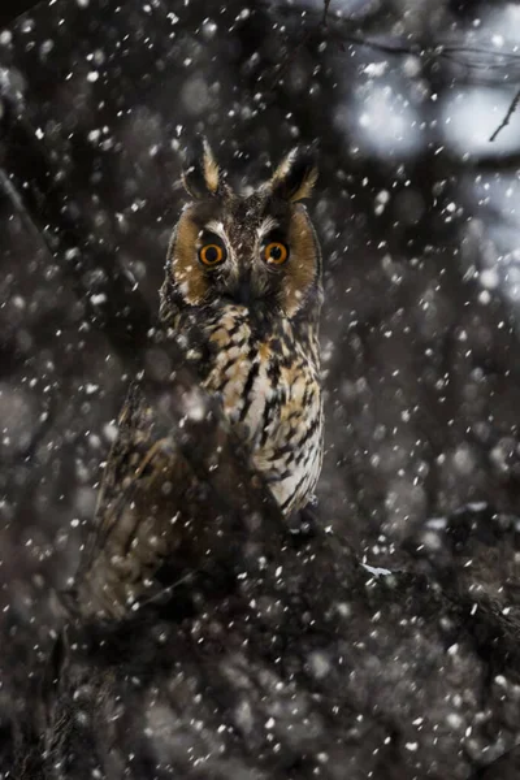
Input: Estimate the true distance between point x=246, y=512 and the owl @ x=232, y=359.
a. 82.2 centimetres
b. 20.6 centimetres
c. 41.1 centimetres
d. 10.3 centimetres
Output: b
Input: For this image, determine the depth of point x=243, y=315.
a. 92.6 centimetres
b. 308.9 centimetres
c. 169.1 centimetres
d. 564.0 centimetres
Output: a
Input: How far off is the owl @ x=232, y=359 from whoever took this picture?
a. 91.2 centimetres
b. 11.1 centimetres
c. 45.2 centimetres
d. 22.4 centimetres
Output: a
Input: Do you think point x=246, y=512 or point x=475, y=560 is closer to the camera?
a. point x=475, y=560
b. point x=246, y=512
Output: b
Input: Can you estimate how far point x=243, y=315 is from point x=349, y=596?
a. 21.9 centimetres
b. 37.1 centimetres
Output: a
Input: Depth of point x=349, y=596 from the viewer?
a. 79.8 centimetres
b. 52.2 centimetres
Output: a
